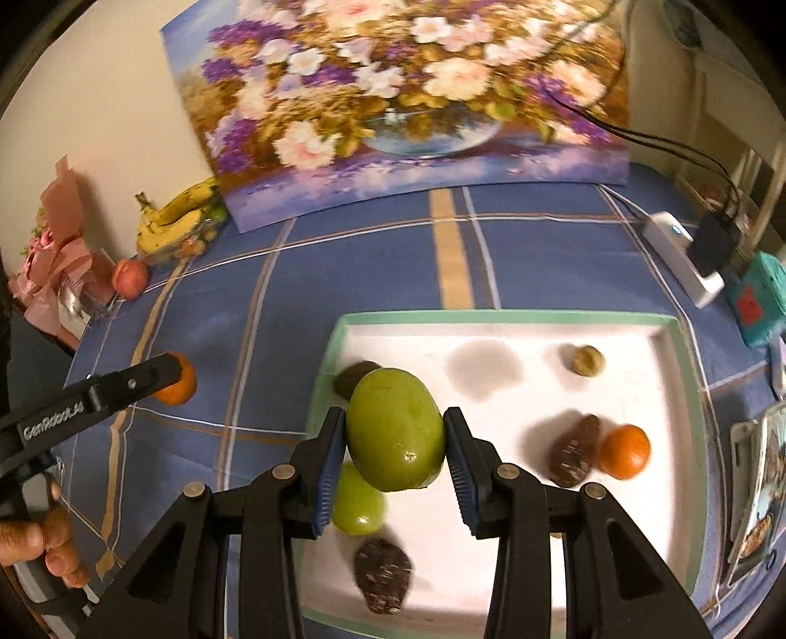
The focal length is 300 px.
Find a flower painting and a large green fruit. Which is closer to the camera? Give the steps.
Flower painting: at (315, 105), depth ≈ 27.2 cm
Large green fruit: at (394, 420), depth ≈ 9.7 cm
Comparison: 9.7 < 27.2
Closer to the camera: large green fruit
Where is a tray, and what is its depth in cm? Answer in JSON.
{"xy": [495, 364], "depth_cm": 21.8}
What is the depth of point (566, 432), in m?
0.163
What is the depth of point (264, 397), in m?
0.250
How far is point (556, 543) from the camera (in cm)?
14.0
